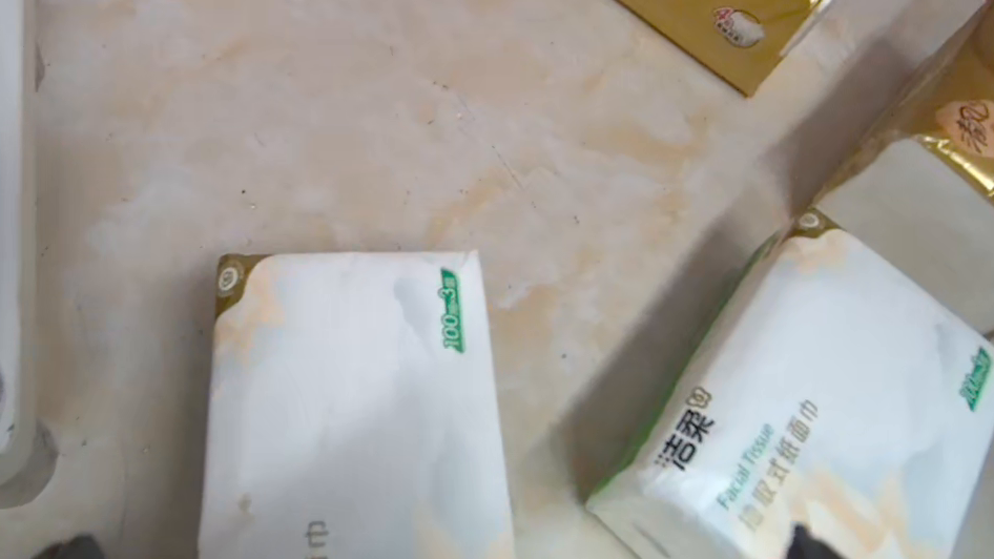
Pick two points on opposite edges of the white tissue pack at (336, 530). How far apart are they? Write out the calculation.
Real span ≈ 8.5 cm
Endpoints: (197, 532), (512, 528)
Span in the image = √((512 − 197)² + (532 − 528)²) = 315 px
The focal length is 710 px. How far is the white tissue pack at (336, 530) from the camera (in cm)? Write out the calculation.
Distance = focal length × real span / span in the image = 710 × 8.5 / 315 = 19.2 cm
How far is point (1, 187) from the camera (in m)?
0.21
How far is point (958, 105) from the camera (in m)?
0.29
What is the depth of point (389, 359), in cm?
21.3
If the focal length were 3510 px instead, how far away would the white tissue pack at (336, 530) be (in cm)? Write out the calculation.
Distance = focal length × real span / span in the image = 3510 × 8.5 / 315 = 94.7 cm
